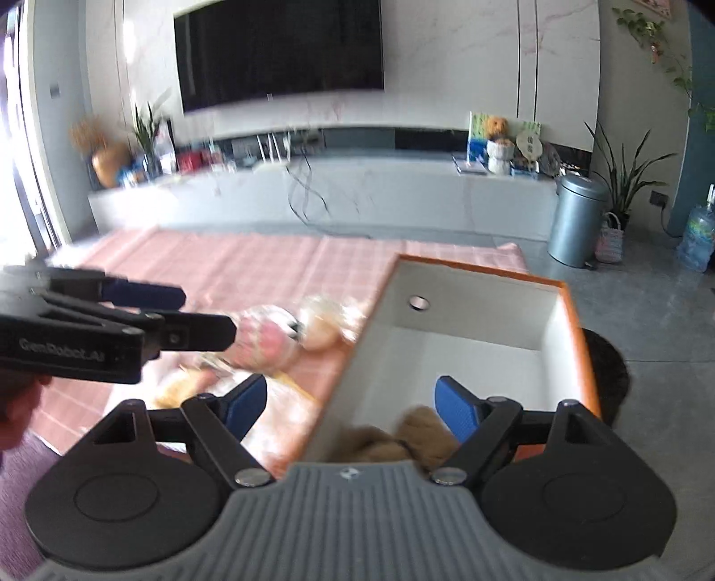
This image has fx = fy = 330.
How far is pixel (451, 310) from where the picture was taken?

416 mm

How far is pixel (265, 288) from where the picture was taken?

560 mm

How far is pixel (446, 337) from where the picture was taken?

439 mm

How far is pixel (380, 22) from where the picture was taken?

1176 mm

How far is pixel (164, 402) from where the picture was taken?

318 mm

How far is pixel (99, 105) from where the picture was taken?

1671 mm

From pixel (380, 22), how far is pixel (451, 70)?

430 mm

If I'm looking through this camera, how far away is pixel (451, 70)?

1337 mm

